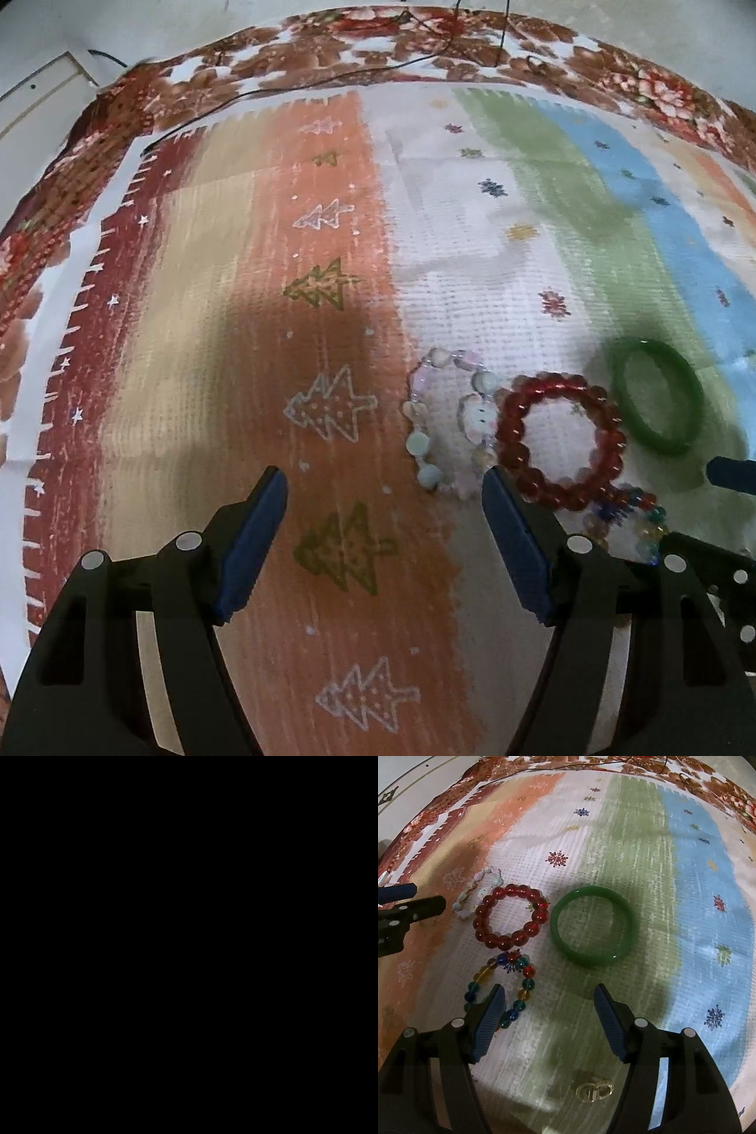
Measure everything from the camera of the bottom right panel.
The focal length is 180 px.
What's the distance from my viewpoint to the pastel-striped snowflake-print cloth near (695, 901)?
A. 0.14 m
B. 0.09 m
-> A
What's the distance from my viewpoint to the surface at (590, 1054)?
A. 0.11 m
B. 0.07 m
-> A
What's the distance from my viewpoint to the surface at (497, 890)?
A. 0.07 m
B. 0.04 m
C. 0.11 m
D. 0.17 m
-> D
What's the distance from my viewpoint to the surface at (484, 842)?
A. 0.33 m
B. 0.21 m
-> B
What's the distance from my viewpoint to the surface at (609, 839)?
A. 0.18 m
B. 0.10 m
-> A
